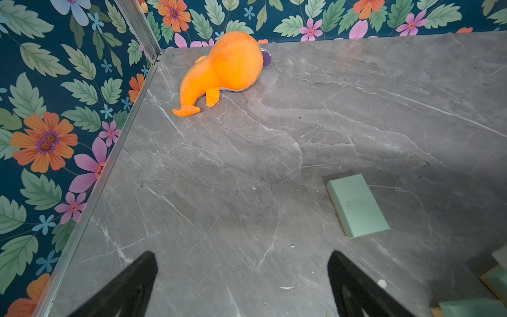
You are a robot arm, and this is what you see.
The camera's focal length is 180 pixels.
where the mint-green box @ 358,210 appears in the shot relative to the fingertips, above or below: above
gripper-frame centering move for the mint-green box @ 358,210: 6.6 inches to the right, 3.8 inches down
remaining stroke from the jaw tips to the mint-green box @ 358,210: 5.6 inches
